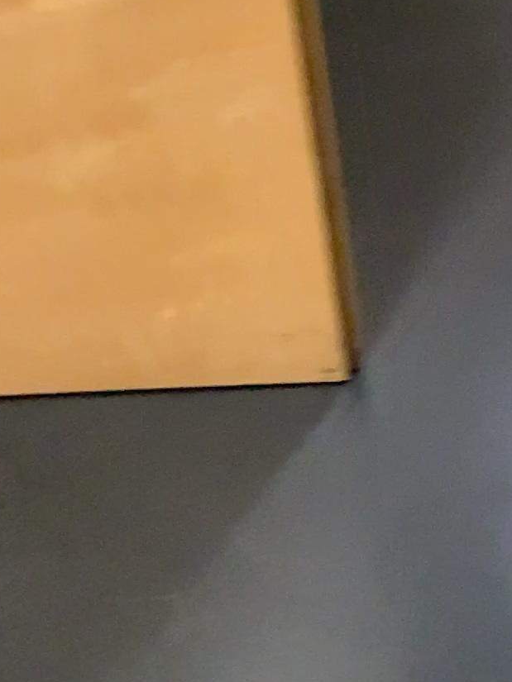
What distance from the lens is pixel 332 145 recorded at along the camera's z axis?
213cm

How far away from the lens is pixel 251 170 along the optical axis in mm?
1537

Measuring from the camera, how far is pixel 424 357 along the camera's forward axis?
5.94 feet

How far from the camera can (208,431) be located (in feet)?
5.86

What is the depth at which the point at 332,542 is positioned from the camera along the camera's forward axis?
163 cm

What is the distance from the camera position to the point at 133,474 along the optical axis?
5.76ft

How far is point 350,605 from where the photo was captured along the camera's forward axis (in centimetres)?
156

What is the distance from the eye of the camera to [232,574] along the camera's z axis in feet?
5.32

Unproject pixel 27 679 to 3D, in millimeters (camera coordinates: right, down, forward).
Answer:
(-257, 380, 1565)

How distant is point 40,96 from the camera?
1487 mm
